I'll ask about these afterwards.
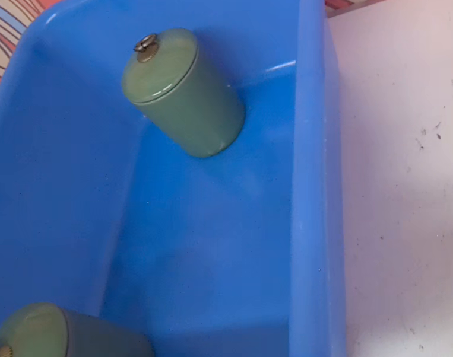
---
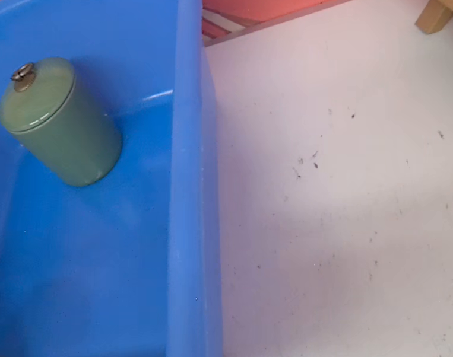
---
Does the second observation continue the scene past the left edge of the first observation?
no
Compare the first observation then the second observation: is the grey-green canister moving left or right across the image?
left
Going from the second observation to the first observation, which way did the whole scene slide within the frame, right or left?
right
